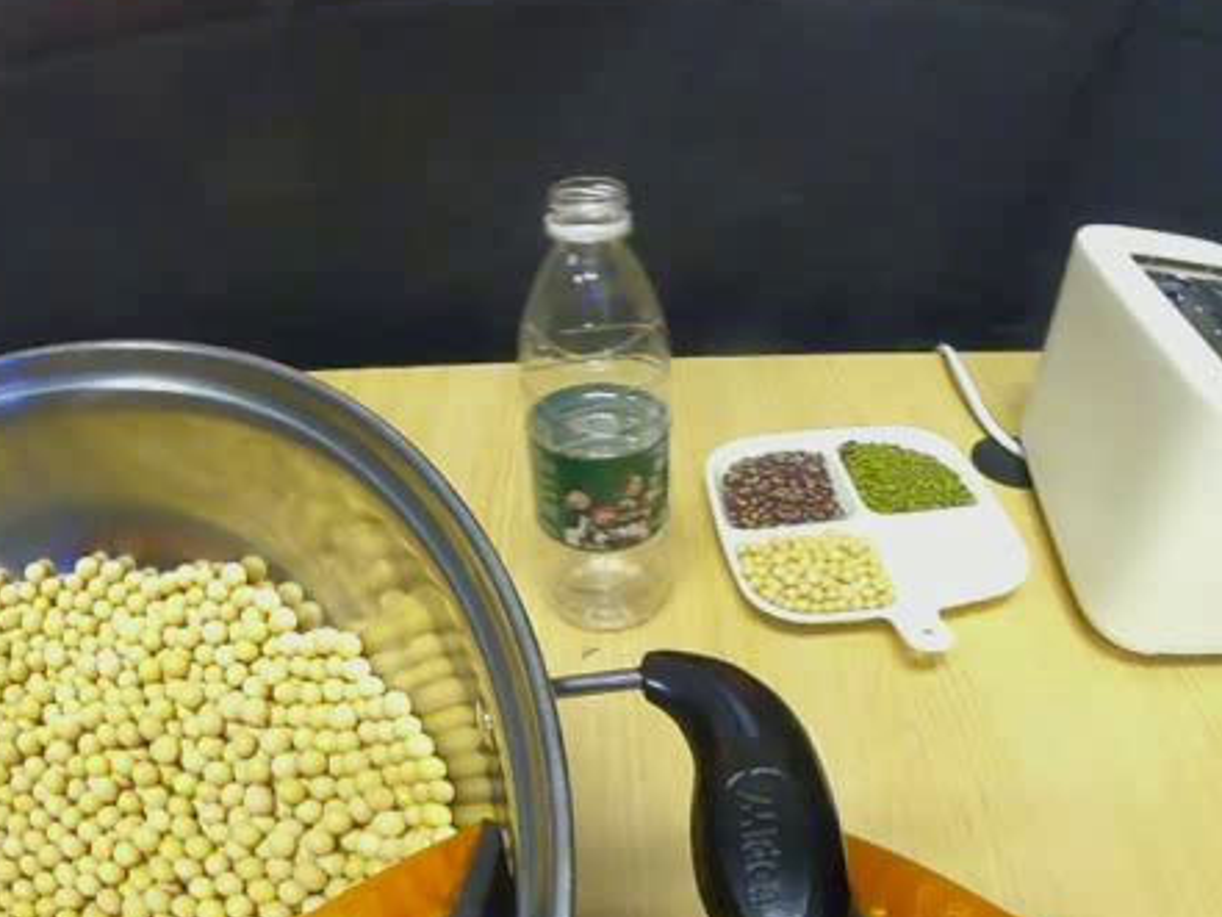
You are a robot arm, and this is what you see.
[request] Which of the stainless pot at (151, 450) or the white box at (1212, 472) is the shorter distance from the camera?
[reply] The stainless pot
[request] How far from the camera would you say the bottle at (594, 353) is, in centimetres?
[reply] Roughly 32.7 centimetres
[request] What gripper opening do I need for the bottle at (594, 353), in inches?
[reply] Roughly 2.2 inches
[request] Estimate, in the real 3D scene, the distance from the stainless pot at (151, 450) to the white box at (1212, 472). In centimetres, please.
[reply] Roughly 37.6 centimetres
